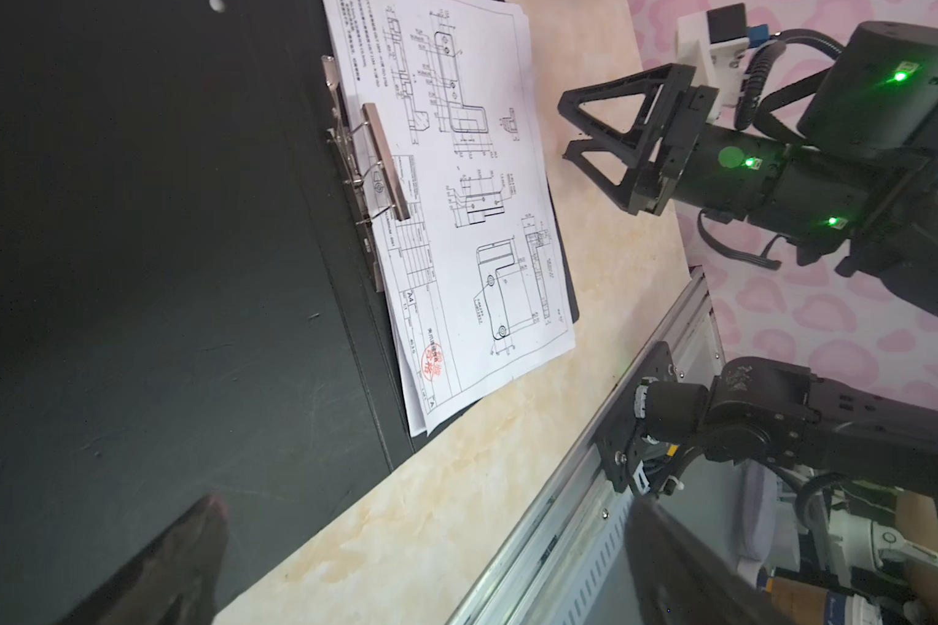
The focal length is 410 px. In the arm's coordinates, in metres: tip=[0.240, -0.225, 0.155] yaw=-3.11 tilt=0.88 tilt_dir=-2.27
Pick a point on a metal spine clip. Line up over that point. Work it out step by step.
Metal spine clip: pixel (387, 164)
Spot straight below the gripper: (233, 428)
Gap right in the image ≈ 0.075 m
Gap up in the image ≈ 0.142 m
Image right, in the arm's axes = (cos(yaw), sin(yaw)) = (cos(-3.11), sin(-3.11)) = (-1.000, -0.032)
Image up, in the arm's axes = (-sin(yaw), cos(yaw)) = (0.032, -1.000)
Move = gap right · image right + gap up · image up = 0.075 · (-1.000, -0.032) + 0.142 · (0.032, -1.000) = (-0.070, -0.144) m
Goal = tip + move = (0.240, -0.225) + (-0.070, -0.144) = (0.170, -0.369) m
Distance to move = √((-0.070)² + (-0.144)²) = 0.160 m
Already lined up (within 0.02 m)? 0.160 ≥ 0.02, so no
